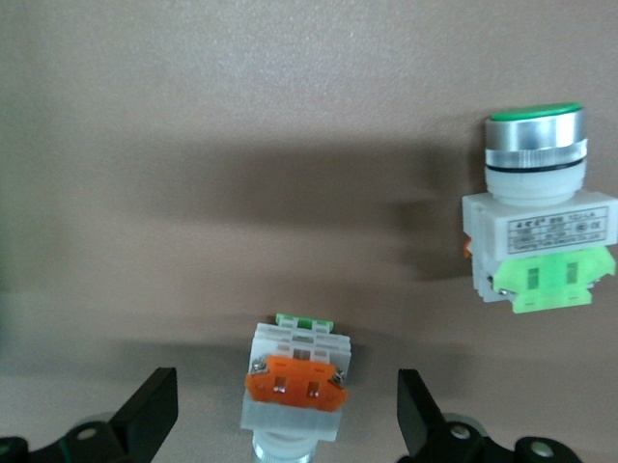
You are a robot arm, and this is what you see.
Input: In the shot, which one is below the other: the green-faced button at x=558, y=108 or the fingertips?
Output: the fingertips
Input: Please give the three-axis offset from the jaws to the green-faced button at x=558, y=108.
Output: right 8.2 cm, up 10.4 cm, back 4.8 cm
